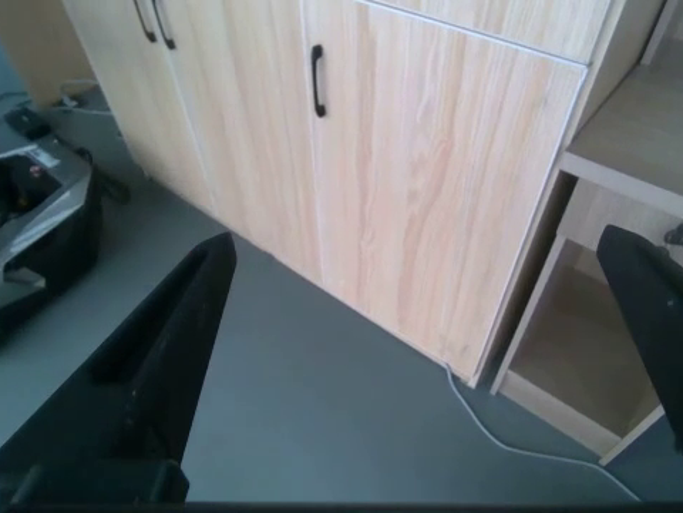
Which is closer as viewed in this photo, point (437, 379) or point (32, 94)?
point (437, 379)

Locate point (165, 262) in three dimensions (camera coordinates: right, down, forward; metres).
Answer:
(-0.490, 0.022, 1.343)

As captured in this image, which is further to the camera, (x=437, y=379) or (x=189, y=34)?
(x=437, y=379)

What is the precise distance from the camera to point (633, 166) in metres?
0.56

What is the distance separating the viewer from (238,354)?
3.793 ft

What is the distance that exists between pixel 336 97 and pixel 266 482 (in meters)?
0.76

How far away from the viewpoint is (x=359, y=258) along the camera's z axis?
101.3cm

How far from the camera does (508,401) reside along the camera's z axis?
1.05 meters

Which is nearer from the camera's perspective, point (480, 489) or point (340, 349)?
point (480, 489)

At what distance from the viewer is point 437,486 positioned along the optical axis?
3.093 feet

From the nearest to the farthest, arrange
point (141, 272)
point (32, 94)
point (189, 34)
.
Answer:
point (189, 34) < point (141, 272) < point (32, 94)

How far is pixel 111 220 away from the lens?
1467 millimetres

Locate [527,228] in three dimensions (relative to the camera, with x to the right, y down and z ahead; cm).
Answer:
(27.8, -3.9, 68.4)

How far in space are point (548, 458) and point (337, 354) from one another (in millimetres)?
523

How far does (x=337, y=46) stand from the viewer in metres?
0.71

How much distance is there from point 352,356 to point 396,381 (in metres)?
0.12

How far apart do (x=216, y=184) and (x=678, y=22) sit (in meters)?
1.03

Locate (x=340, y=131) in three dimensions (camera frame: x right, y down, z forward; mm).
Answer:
(0, -212, 816)

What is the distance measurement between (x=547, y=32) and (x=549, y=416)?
2.625 ft

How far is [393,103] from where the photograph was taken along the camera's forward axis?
70.9cm

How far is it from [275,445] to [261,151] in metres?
0.63

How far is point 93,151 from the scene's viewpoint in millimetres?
1693

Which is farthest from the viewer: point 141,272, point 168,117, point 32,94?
point 32,94
